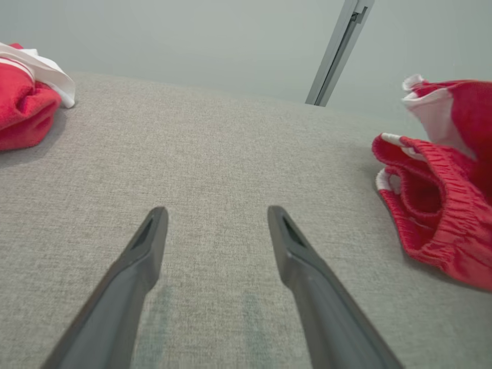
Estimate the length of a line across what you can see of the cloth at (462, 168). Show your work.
Actual span ≈ 14.0 cm
Edges: (462, 81), (462, 281)
Span in the image = 281 - 81 = 200 px
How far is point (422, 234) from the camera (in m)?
0.18
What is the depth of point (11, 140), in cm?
18.3
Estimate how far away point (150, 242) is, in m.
0.08
